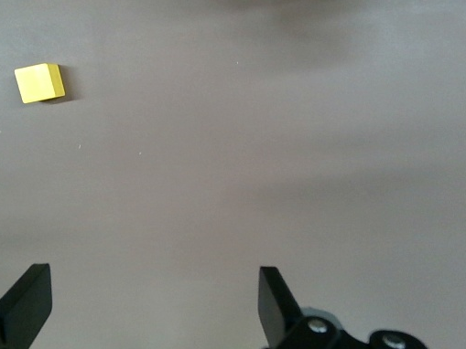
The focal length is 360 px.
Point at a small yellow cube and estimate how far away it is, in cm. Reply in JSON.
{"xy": [39, 81], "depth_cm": 50.5}
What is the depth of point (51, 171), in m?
0.581
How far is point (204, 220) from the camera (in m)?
0.594
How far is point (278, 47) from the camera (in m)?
0.538
